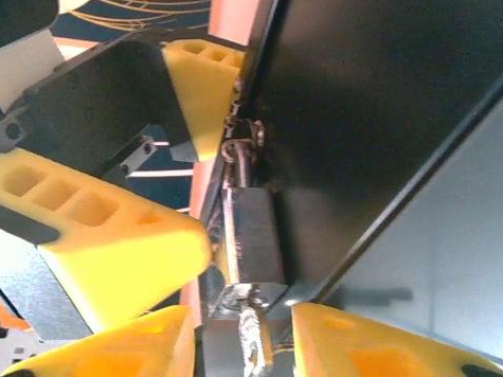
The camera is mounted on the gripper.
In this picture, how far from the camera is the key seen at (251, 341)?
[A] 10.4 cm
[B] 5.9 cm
[A]
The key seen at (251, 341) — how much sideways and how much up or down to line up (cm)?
0.2 cm to the right, 1.2 cm down
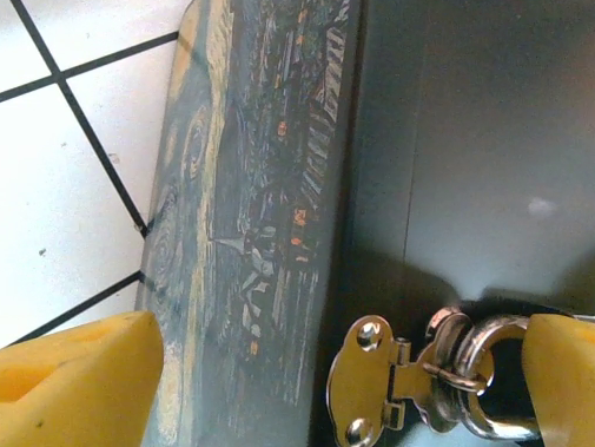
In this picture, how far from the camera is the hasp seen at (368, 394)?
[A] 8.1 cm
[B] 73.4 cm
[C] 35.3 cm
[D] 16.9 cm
[A]
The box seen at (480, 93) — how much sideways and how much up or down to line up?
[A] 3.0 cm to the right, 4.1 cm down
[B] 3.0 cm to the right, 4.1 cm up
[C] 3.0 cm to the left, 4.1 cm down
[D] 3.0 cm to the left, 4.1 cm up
[B]
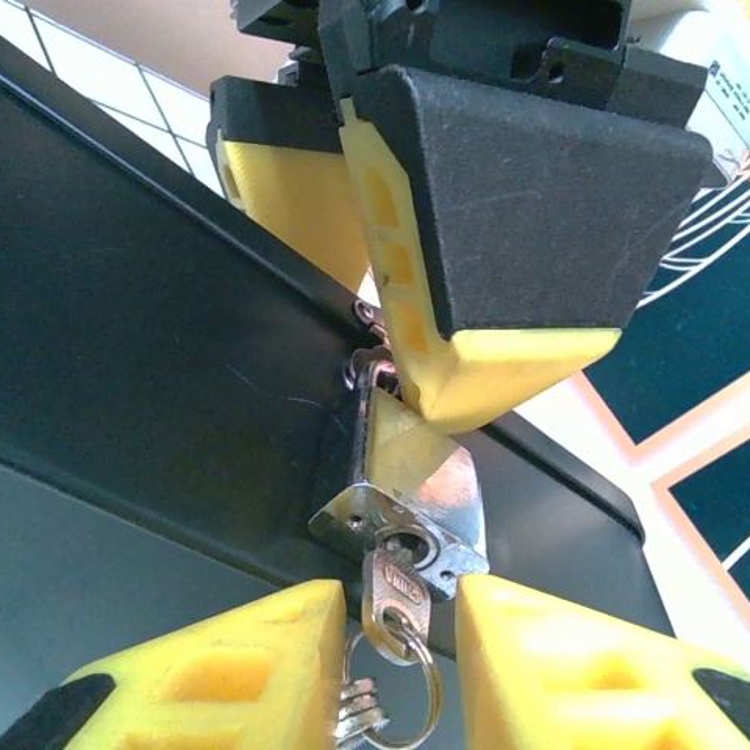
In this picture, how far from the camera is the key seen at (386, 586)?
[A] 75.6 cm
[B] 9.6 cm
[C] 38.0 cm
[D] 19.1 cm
[B]
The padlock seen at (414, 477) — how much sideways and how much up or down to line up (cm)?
0.3 cm to the right, 1.0 cm up
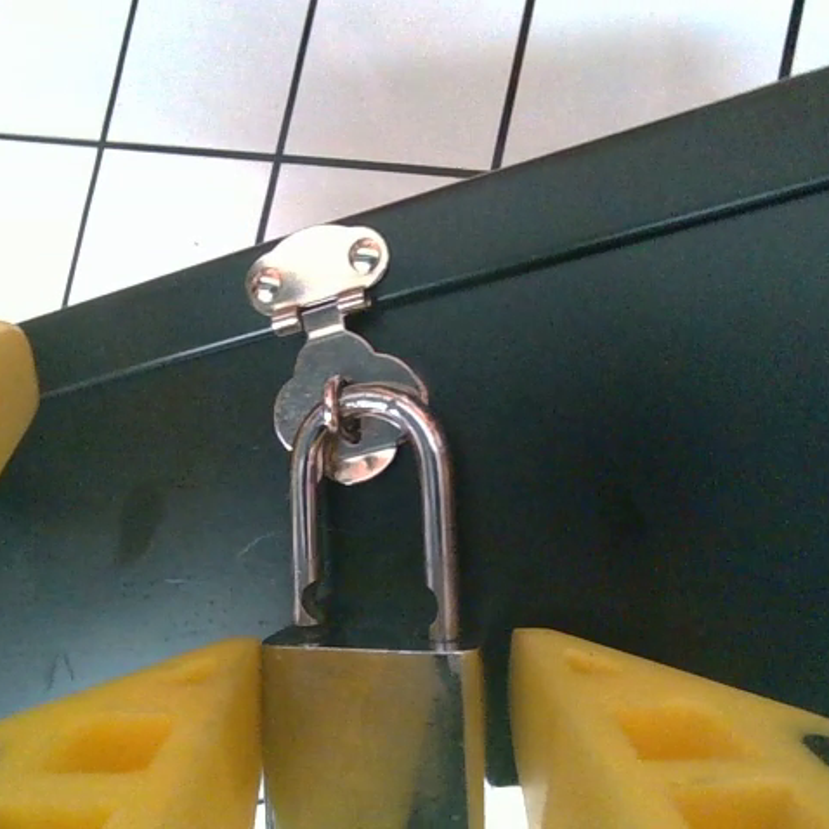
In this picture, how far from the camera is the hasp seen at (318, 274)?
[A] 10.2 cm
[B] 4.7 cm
[A]
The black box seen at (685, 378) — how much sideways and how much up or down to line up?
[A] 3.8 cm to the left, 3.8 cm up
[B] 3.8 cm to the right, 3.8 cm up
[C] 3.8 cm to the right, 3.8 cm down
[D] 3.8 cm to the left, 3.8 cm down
[B]
